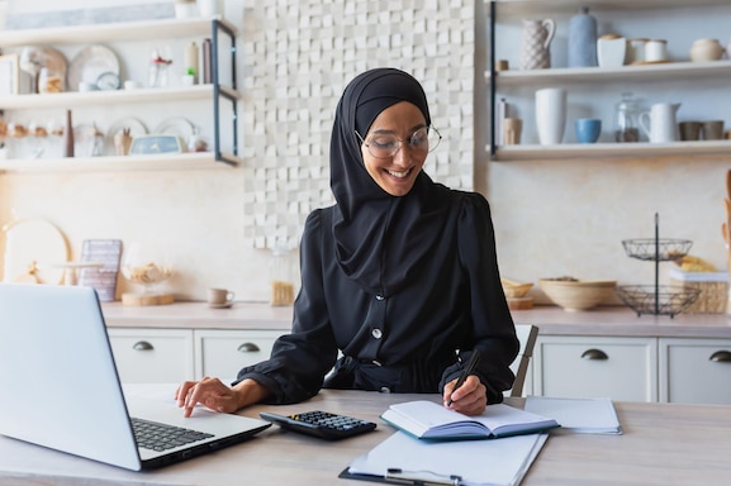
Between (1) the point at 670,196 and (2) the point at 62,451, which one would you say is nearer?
(2) the point at 62,451

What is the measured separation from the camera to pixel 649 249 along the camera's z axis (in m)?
3.12

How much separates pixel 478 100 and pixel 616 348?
1.22 m

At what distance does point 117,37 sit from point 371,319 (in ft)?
8.32

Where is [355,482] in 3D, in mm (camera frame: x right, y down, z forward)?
(-13, 303, 981)

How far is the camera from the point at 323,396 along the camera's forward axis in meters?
1.53

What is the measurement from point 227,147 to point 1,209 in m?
1.21

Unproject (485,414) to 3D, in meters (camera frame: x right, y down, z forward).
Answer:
(0.20, 0.28, 1.26)

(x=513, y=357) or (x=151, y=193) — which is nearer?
(x=513, y=357)

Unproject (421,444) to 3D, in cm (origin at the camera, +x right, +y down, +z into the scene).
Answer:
(8, 30, 114)

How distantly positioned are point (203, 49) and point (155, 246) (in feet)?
3.06

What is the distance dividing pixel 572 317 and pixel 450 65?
117cm

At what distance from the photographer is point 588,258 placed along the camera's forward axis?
322cm

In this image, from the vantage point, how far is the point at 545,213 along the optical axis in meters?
3.25

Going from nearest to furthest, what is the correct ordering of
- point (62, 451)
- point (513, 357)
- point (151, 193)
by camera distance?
1. point (62, 451)
2. point (513, 357)
3. point (151, 193)

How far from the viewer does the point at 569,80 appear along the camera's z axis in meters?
3.15

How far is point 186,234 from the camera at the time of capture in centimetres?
358

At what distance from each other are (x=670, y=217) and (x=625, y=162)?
11.2 inches

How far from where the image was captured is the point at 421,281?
1601 mm

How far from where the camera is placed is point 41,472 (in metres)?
1.03

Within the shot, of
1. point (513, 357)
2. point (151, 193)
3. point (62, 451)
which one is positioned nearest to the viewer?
point (62, 451)

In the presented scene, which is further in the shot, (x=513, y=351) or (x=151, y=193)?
(x=151, y=193)

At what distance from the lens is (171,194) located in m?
3.60
